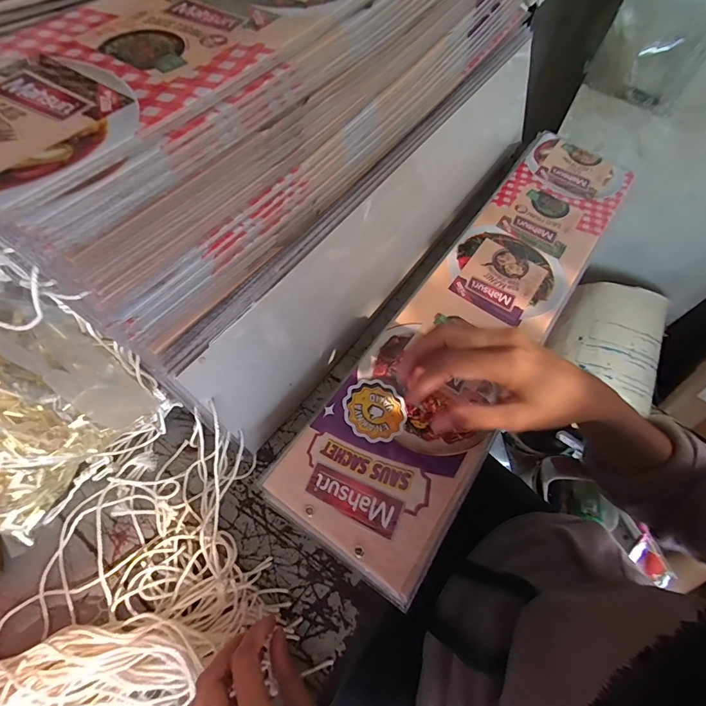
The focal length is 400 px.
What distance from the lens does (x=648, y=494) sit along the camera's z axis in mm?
323

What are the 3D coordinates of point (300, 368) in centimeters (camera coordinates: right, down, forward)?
(-4.8, 1.4, 36.0)

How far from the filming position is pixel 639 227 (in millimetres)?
882

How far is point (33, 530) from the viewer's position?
32.8cm

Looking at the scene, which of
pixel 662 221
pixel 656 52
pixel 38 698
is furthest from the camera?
pixel 662 221

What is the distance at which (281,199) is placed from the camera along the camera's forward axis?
290 millimetres

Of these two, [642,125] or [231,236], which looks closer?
[231,236]

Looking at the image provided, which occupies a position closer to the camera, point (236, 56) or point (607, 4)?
point (236, 56)

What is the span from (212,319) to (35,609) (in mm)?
267

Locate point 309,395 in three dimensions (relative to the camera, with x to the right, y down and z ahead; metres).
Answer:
(-0.043, 0.041, 0.389)

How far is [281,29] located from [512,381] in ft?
0.794

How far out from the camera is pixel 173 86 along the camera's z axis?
192mm

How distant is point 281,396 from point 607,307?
0.802 meters

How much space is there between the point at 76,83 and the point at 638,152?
87.6 cm

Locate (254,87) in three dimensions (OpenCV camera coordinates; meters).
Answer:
(-0.052, -0.140, 0.208)

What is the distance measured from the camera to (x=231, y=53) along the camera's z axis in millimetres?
209

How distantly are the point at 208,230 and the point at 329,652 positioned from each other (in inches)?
12.33

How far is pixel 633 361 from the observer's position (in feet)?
2.727

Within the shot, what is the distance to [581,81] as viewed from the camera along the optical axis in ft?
2.360

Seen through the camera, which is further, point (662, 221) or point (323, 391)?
point (662, 221)

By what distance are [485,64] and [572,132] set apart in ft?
1.567

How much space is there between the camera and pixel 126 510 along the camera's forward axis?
0.332 m

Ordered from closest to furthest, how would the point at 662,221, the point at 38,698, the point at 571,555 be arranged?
1. the point at 38,698
2. the point at 571,555
3. the point at 662,221
